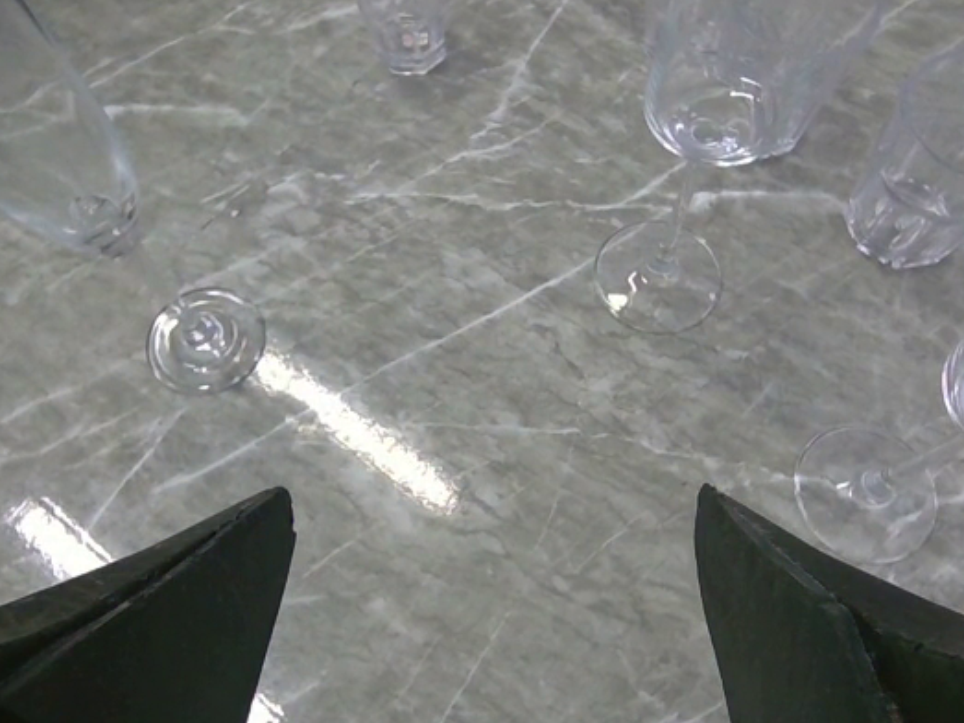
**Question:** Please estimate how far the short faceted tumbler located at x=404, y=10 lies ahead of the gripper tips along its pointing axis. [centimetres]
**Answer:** 41.5 centimetres ahead.

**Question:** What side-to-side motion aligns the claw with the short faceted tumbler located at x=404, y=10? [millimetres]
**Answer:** Maybe 69 millimetres left.

